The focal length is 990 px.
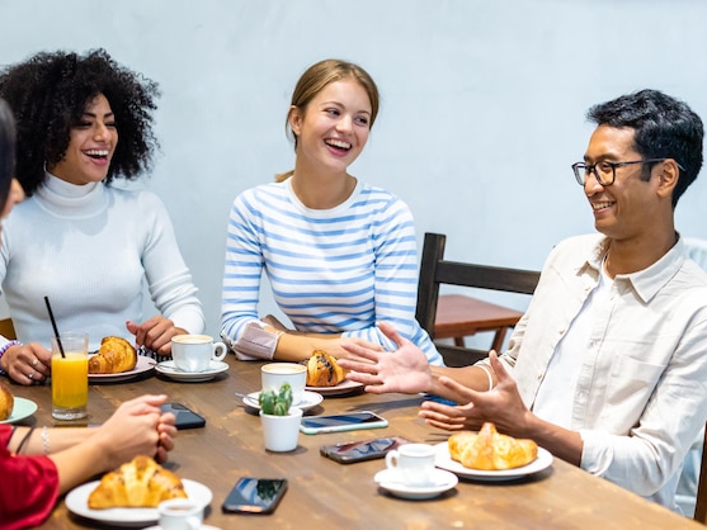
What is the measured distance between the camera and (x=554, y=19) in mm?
3790

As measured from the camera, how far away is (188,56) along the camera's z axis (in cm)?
310

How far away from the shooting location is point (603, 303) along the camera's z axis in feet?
6.06

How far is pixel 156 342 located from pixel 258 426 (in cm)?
55

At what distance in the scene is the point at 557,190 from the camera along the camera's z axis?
12.8 ft

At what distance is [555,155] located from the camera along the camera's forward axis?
3.89 metres

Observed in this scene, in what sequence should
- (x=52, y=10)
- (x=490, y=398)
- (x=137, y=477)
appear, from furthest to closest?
(x=52, y=10)
(x=490, y=398)
(x=137, y=477)

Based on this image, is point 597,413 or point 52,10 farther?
point 52,10

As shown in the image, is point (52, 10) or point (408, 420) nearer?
point (408, 420)

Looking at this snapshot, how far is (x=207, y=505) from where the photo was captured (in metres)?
1.25

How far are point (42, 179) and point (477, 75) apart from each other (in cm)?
191

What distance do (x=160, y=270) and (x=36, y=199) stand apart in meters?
0.34

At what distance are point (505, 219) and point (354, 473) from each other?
8.49 ft

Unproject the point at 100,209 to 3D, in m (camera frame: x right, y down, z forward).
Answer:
(-0.60, -0.13, 2.36)

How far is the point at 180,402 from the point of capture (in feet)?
5.73

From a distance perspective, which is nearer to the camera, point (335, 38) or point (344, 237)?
point (344, 237)

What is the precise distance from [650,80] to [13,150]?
3.19m

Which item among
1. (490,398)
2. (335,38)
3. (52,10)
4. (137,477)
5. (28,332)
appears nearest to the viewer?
(137,477)

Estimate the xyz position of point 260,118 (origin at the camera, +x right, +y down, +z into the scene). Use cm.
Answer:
(-31, -48, 327)

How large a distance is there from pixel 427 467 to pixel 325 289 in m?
0.99

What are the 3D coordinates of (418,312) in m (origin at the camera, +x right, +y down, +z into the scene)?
(0.16, 0.12, 2.41)

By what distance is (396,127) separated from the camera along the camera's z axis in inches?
141

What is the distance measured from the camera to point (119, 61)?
2978 millimetres
